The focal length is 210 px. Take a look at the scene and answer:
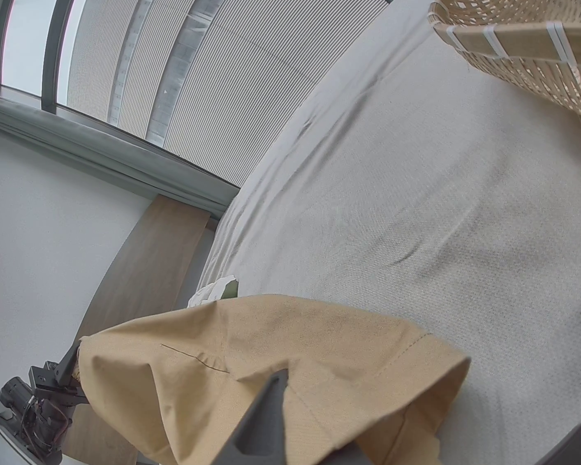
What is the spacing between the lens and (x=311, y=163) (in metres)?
0.387

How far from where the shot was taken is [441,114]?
0.160m

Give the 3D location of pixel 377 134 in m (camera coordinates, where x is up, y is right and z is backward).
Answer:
(0.120, 0.104, -0.240)

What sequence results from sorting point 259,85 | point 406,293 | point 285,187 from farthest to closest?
1. point 259,85
2. point 285,187
3. point 406,293

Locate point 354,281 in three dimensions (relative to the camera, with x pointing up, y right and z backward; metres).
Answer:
(-0.041, 0.055, -0.175)

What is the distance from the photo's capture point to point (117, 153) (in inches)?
40.62

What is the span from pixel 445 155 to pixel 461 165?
0.020m

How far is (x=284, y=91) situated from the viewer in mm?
992

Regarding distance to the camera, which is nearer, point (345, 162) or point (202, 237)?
point (345, 162)

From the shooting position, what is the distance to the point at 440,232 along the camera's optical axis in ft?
0.405

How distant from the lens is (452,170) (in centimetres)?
13.1

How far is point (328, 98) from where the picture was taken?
527mm

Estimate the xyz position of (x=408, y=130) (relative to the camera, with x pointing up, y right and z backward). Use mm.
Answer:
(106, 118, -194)

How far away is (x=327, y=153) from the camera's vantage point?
1.121 ft

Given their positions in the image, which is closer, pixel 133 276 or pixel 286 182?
pixel 286 182

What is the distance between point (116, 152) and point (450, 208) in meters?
1.521

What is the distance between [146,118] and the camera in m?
1.086

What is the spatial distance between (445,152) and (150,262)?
1245mm

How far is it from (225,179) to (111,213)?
0.773m

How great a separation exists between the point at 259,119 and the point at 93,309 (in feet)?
4.094

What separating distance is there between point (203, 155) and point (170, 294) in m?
0.847

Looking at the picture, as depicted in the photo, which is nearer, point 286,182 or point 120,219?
point 286,182

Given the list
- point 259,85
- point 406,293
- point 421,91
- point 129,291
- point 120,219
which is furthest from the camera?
point 120,219
